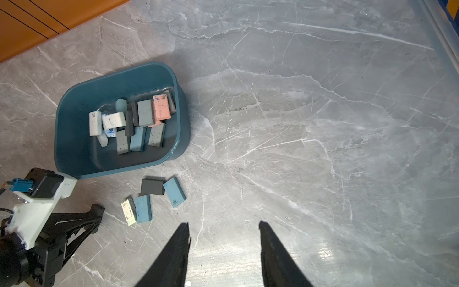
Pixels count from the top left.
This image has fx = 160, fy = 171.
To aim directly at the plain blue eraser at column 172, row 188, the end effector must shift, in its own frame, down.
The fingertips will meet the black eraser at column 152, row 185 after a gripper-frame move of 5.4 inches left, 4.6 inches down and 6.7 inches forward.
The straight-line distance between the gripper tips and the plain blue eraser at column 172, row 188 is 8.6 inches.
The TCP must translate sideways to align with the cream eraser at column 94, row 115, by 10.1 inches left.
